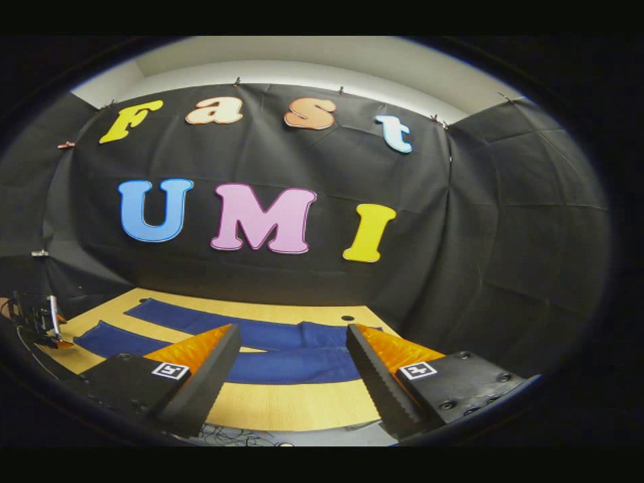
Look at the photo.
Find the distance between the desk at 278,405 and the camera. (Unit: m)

0.310 m

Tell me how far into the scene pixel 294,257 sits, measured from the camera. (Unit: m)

0.801 m

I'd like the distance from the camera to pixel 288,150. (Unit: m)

0.703 m

